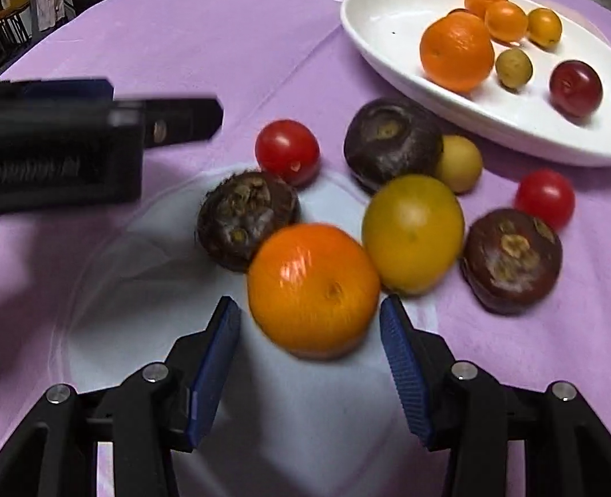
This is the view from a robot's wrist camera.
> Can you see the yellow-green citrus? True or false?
true
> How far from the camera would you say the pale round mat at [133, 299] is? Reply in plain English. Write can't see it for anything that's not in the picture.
Close to 0.135 m.
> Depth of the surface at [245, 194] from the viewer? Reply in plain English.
0.133 m or so.
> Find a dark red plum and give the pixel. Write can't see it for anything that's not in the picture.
[575, 87]
